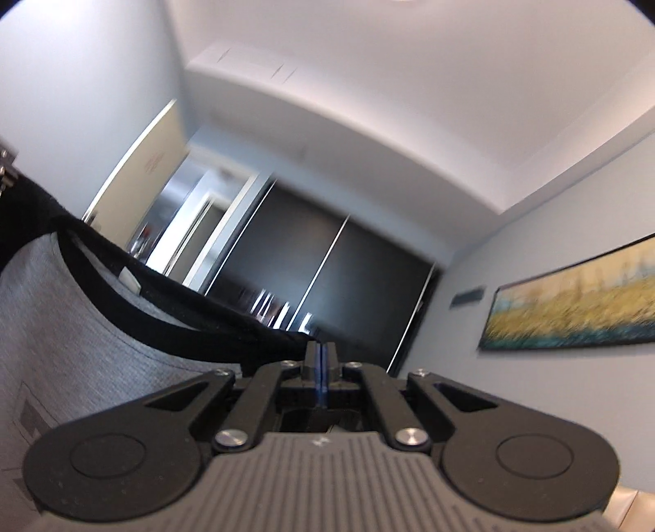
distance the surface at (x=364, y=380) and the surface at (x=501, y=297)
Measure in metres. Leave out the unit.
1.79
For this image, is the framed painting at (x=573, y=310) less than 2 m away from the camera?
yep
